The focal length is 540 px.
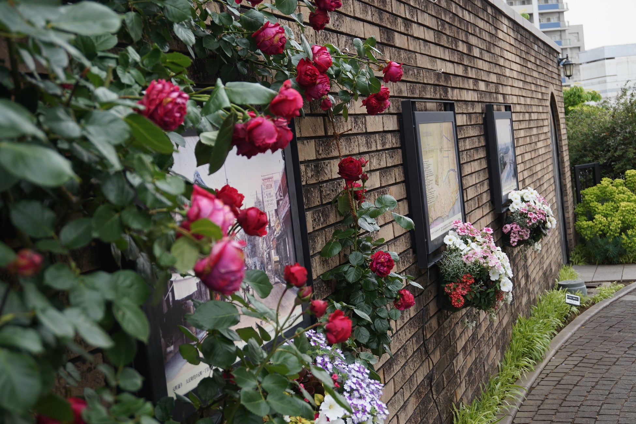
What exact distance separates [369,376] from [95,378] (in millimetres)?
1205

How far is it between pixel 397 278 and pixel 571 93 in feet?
87.5

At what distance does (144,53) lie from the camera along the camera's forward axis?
1.32 m

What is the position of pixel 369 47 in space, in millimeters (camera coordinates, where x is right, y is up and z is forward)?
(218, 701, 2291)

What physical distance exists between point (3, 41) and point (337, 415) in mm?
1285

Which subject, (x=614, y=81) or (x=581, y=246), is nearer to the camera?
(x=581, y=246)

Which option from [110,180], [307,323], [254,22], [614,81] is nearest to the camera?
[110,180]

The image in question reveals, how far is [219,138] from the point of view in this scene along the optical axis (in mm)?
1100

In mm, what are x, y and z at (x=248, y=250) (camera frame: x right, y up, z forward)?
(-238, -133, 1831)

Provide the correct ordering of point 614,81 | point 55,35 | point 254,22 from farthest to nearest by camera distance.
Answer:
point 614,81 → point 254,22 → point 55,35

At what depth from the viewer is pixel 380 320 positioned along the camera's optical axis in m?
2.36

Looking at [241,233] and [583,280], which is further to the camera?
[583,280]

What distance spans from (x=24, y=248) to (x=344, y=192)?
159 centimetres

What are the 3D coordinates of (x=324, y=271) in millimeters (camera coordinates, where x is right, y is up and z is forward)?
(28, -262, 2377)

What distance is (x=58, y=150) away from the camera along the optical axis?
2.94ft

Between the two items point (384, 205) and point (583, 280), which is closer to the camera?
point (384, 205)

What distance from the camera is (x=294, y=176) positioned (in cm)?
212

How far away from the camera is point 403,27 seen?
3416 millimetres

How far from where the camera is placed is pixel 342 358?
6.44 ft

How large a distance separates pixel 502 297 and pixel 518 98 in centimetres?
386

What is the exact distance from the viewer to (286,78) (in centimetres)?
194

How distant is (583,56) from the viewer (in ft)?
192

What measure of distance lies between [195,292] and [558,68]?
1087cm
